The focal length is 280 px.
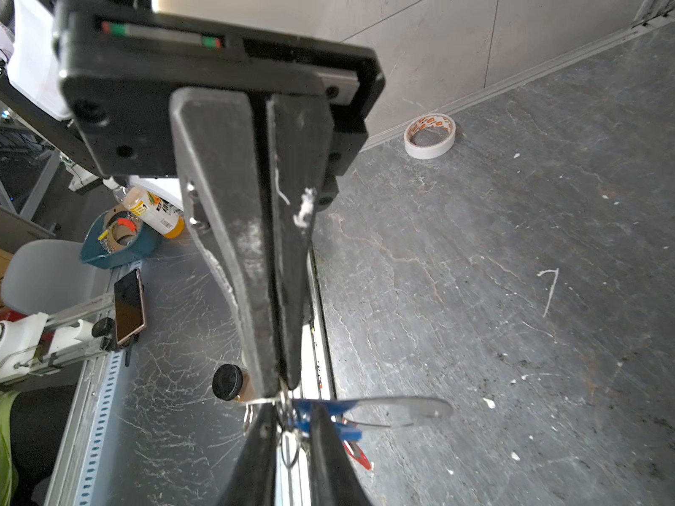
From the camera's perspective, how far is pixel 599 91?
21.85 inches

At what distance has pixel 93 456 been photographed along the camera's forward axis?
1.543 ft

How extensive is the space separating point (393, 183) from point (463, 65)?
0.286m

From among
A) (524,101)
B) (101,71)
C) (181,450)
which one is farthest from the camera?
(524,101)

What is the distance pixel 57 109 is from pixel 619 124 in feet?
2.477

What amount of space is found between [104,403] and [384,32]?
2.892 ft

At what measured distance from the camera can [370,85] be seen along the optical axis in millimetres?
106

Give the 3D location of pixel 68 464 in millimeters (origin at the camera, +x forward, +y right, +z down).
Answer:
(476, -524, 388)

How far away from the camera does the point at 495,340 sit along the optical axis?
0.415 m

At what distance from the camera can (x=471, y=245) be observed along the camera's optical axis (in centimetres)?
48.3

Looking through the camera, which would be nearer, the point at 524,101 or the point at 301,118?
the point at 301,118

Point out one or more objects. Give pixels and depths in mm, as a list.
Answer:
- blue key (332,406): 92 mm
- tape roll (430,136): 600 mm

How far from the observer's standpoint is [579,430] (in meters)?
0.357

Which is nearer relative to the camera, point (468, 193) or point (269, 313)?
point (269, 313)

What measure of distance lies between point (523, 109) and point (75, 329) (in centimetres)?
109.3

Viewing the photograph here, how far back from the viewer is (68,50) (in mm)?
57

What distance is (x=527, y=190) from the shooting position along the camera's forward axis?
503 mm

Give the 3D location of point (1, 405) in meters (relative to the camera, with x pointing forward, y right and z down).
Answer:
(0.579, -0.833, 0.357)
